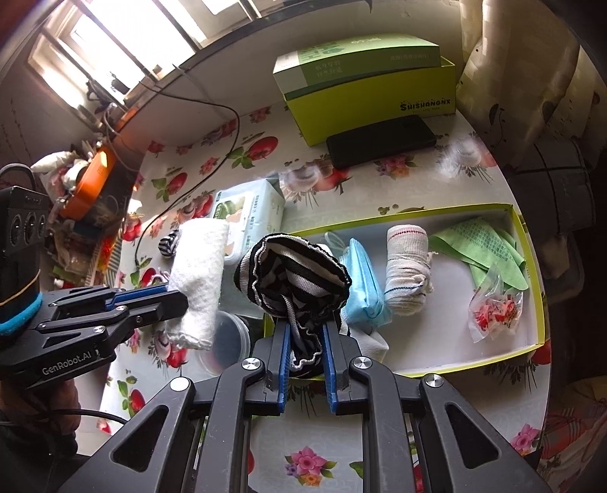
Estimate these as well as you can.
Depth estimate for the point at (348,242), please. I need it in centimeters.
Roughly 24.7 centimeters.
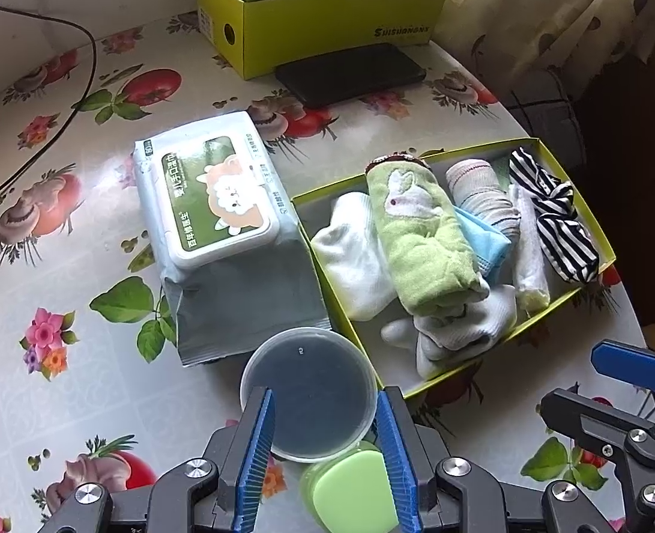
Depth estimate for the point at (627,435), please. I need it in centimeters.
Roughly 8.8 centimeters.
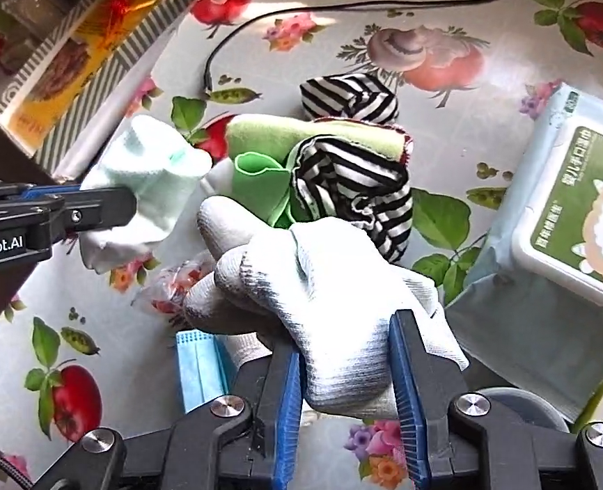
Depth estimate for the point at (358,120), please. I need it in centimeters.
Roughly 28.1 centimeters.
